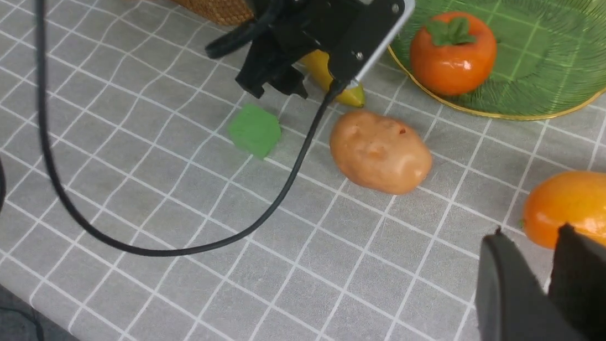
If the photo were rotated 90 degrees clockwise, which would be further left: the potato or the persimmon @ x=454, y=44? the potato
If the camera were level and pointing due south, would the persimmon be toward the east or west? west
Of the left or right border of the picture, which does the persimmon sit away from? left
